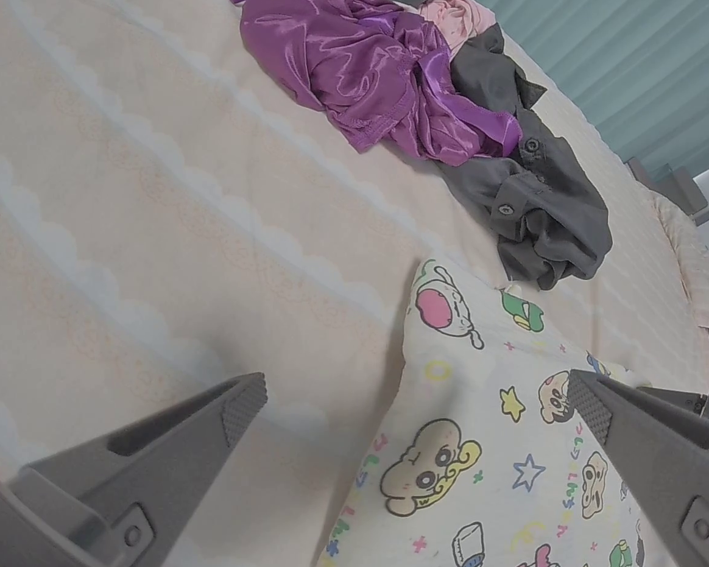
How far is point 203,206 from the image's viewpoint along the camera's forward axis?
0.543 feet

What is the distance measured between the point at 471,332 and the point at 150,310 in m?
0.163

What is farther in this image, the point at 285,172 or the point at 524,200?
the point at 524,200

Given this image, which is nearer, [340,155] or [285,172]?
[285,172]

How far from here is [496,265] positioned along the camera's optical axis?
0.884 ft

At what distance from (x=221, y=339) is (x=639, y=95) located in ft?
5.962

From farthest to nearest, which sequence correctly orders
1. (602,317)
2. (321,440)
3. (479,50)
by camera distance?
(602,317) > (479,50) > (321,440)

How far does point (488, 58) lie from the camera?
11.22 inches

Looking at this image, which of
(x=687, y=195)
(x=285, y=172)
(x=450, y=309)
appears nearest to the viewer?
(x=450, y=309)

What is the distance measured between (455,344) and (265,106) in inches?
8.09

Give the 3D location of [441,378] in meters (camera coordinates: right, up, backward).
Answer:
(0.041, -0.048, -0.151)

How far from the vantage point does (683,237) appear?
82.1 centimetres

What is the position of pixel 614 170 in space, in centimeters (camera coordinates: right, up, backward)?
(88.8, 36.1, -80.0)

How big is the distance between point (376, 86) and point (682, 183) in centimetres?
201.9

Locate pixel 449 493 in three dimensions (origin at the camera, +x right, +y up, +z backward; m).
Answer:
(0.039, -0.099, -0.132)

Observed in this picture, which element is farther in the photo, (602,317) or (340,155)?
(602,317)

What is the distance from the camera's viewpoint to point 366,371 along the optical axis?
178 millimetres

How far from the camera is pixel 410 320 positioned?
0.557ft

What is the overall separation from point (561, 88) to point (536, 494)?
1629mm

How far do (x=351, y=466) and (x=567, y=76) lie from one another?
5.424 ft

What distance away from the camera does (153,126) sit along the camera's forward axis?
0.163 m

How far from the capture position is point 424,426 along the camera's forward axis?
0.460 ft

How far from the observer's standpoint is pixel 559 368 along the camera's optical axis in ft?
0.624
